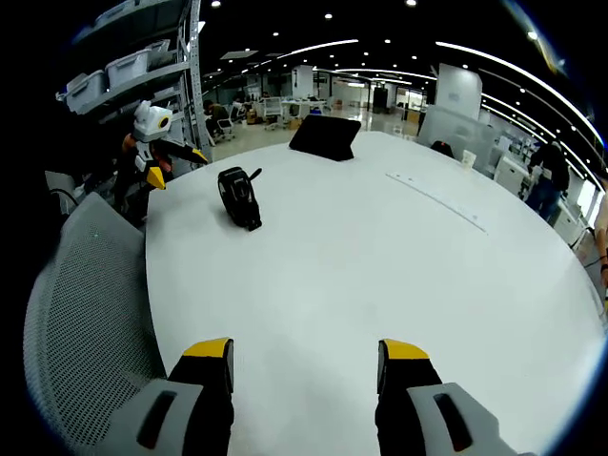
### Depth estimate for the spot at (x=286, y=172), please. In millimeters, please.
The depth is 473 mm.

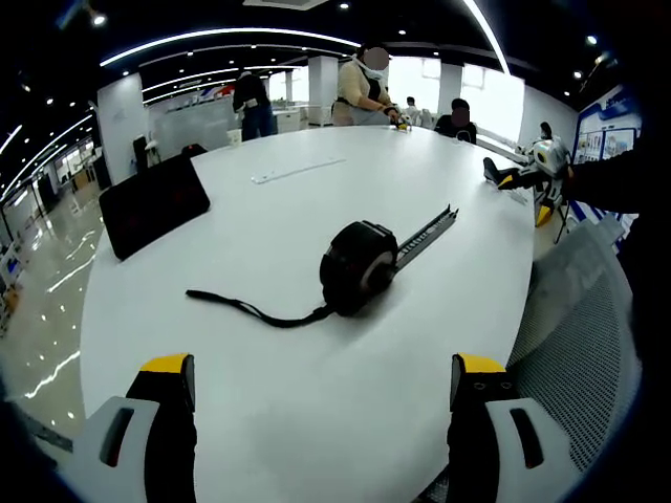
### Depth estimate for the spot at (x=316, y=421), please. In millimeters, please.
The depth is 146 mm.

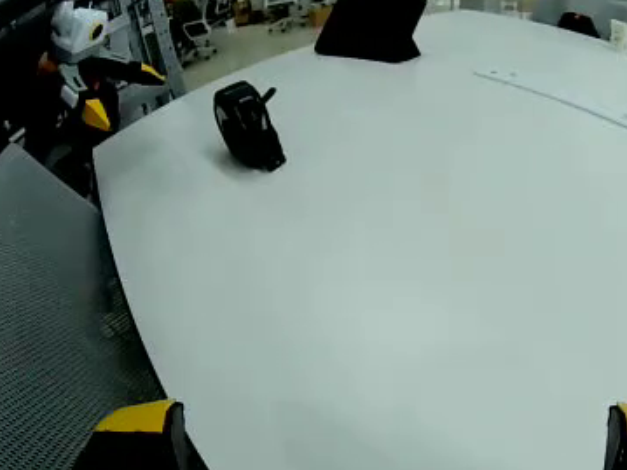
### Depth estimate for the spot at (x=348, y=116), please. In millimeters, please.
The depth is 433 mm.

